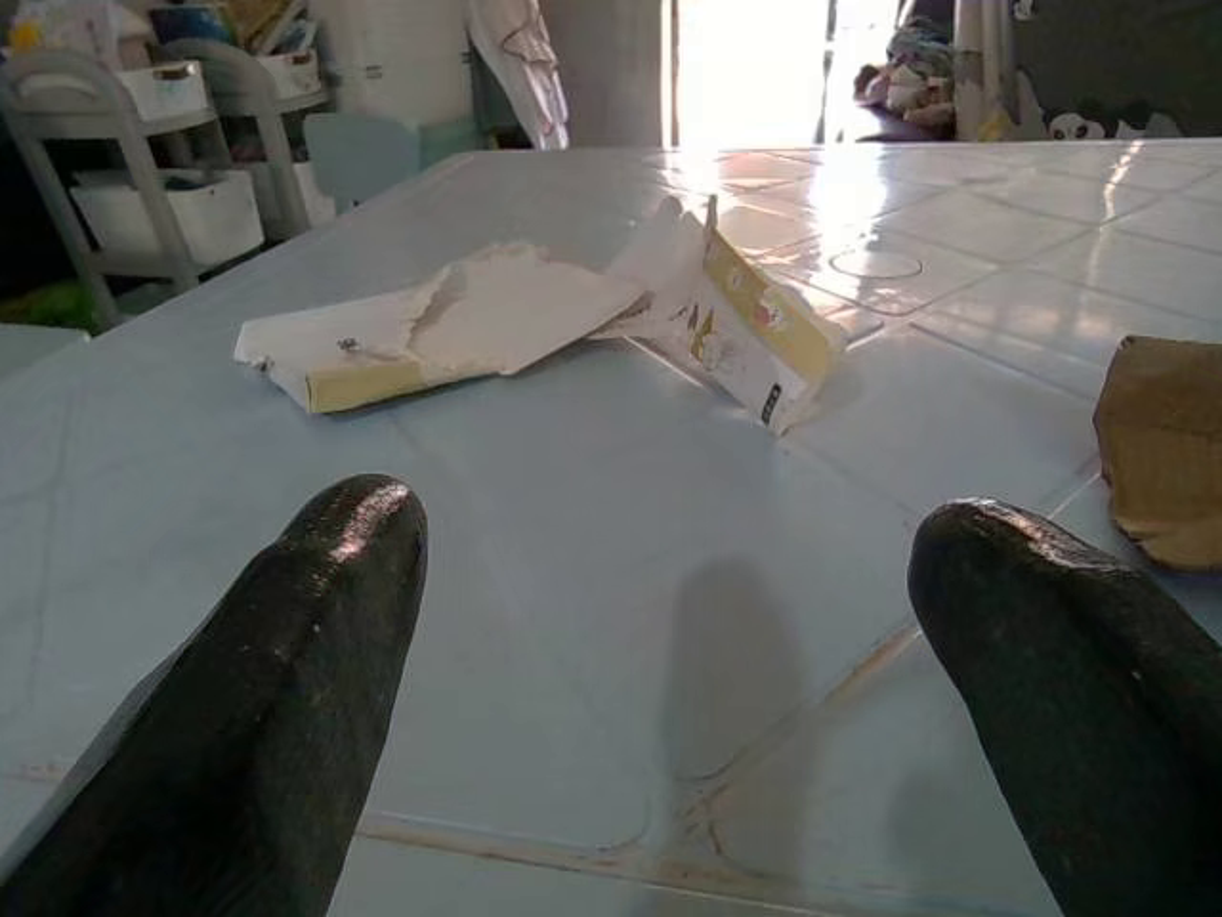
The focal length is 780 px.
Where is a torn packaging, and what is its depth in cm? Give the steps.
Pixel: (516, 318)
Edge pixels: (271, 381), (614, 275)
Apparent span = √((614 − 271)² + (381 − 275)²) = 359 px
True span ≈ 15.9 cm
Depth = focal length × true span / apparent span = 780 × 15.9 / 359 = 34.5 cm
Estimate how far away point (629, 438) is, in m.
0.273
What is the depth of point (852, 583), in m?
0.202
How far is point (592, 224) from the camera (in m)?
0.535
